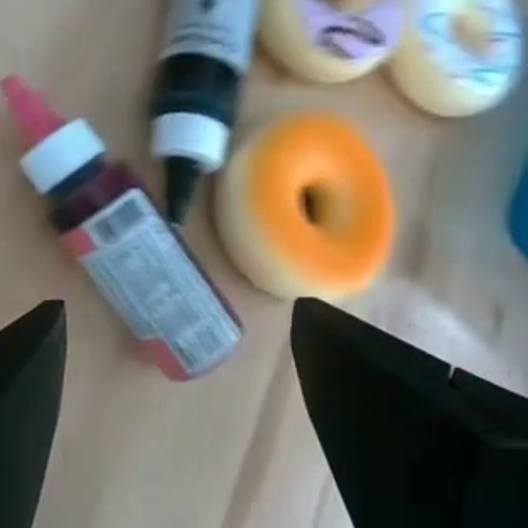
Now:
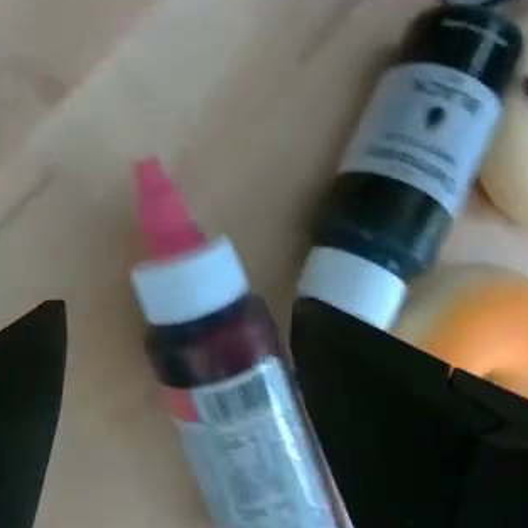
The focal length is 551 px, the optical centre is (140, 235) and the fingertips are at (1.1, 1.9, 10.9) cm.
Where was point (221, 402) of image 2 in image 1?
[106, 225]
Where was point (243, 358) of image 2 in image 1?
[113, 192]
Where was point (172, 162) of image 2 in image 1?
[29, 79]
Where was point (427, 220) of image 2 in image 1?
[226, 76]
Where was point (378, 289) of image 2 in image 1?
[206, 133]
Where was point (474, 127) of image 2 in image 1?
[239, 5]
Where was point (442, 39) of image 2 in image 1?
out of view
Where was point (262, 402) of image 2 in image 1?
[135, 219]
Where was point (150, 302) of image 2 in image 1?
[37, 178]
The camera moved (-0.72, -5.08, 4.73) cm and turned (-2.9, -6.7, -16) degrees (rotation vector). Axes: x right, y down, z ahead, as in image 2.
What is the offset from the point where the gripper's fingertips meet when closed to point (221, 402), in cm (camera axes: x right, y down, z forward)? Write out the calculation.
In image 1: (106, 225)
Lens distortion: small
With the camera's turn undone = (106, 225) rotated by (2.9, 6.7, 16) degrees = (178, 197)
Shift in y = 197 - 402 = -205 px
Pixels from centre = 197 - 235 = -38 px
Depth = (focal length * move down - pixels from centre * move ahead) / shift = (551 * (-5.08) - (-38) * 4.73) / (-205) = (-2799.08 - (-179.74)) / (-205) = -2619.34 / (-205) = 12.8 cm
Right of the camera = (x - centre x) * depth / focal length = (221 - 140) * 12.8 / 551 = 1.9 cm
Down from the camera = (y - centre y) * depth / focal length = (402 - 235) * 12.8 / 551 = 3.9 cm
Offset = (right, down, depth) - fingertips = (1.9, 3.9, 12.8) - (1.1, 1.9, 10.9) = (0.8, 2.0, 1.9) cm
Is that point where the fingertips would close? no
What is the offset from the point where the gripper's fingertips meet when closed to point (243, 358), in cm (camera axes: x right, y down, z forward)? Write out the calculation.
In image 1: (113, 192)
Lens distortion: small
With the camera's turn undone = (113, 192) rotated by (2.9, 6.7, 16) degrees = (194, 167)
Shift in y = 167 - 358 = -191 px
Pixels from centre = 167 - 235 = -68 px
Depth = (focal length * move down - pixels from centre * move ahead) / shift = (551 * (-5.08) - (-68) * 4.73) / (-191) = (-2799.08 - (-321.64)) / (-191) = -2477.44 / (-191) = 13.0 cm
Right of the camera = (x - centre x) * depth / focal length = (243 - 140) * 13.0 / 551 = 2.4 cm
Down from the camera = (y - centre y) * depth / focal length = (358 - 235) * 13.0 / 551 = 2.9 cm
Offset = (right, down, depth) - fingertips = (2.4, 2.9, 13.0) - (1.1, 1.9, 10.9) = (1.3, 1.0, 2.1) cm
Is that point where the fingertips would close? no
